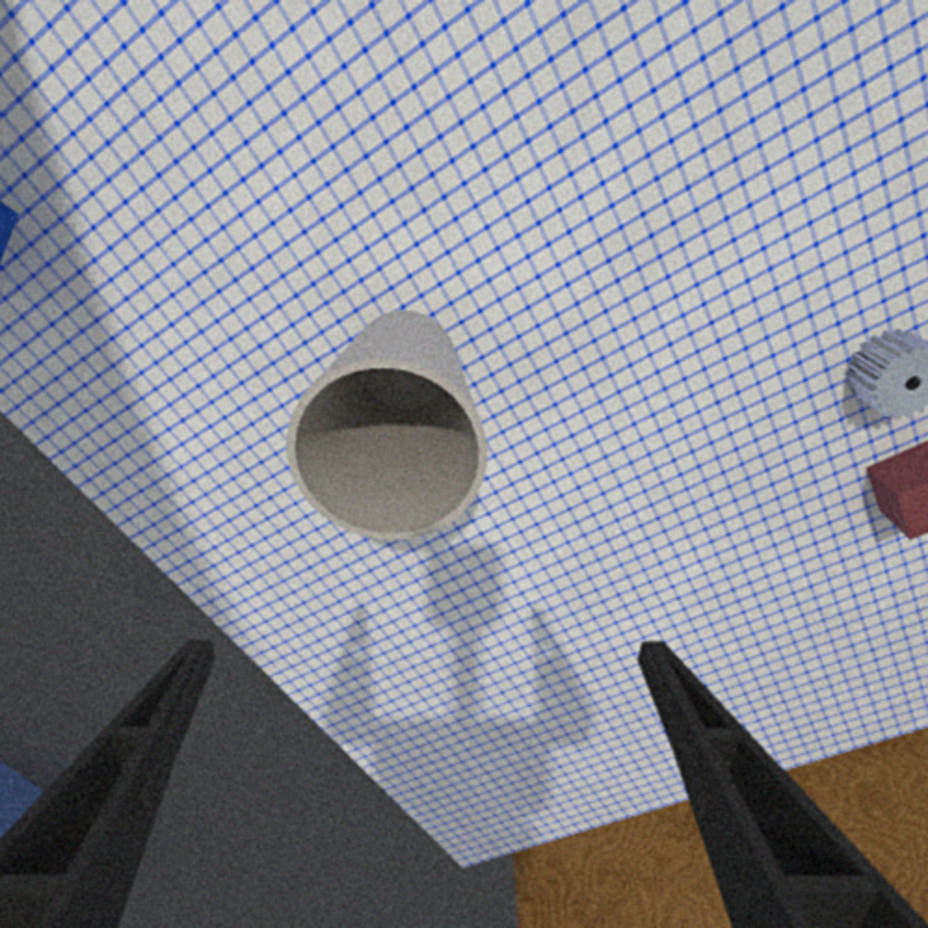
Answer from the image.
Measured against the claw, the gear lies right.
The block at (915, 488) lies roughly 29 centimeters from the fingertips.
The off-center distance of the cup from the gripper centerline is 2 centimeters to the left.
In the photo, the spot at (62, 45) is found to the left of the gripper.
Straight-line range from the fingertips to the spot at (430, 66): 23 centimeters.
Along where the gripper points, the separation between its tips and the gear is 18 centimeters.
